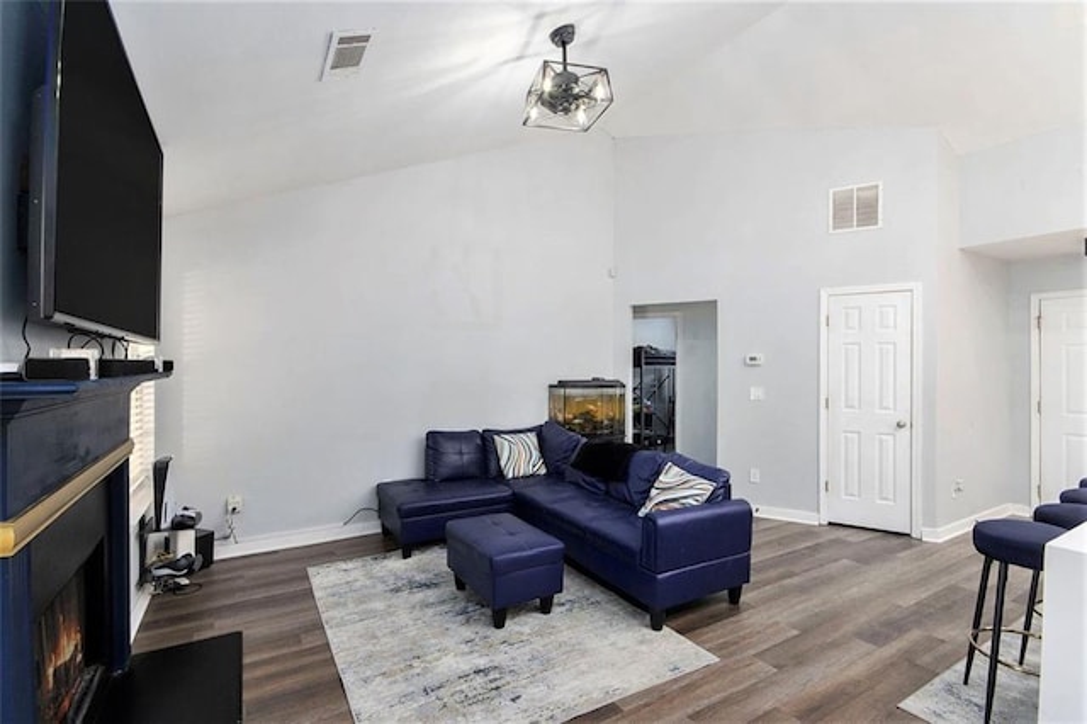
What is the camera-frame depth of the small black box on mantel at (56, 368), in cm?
112.8
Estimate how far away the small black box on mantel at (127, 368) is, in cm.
162.2
